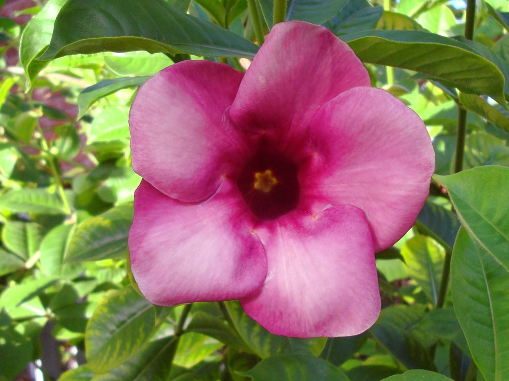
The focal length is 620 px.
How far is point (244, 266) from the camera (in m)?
0.142
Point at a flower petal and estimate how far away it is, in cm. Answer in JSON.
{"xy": [370, 160], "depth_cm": 13.8}
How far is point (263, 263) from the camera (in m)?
0.145
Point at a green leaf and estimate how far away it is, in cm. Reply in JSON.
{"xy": [430, 59], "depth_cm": 14.4}
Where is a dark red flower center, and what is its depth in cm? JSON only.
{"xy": [269, 185], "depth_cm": 18.1}
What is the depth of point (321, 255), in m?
0.142
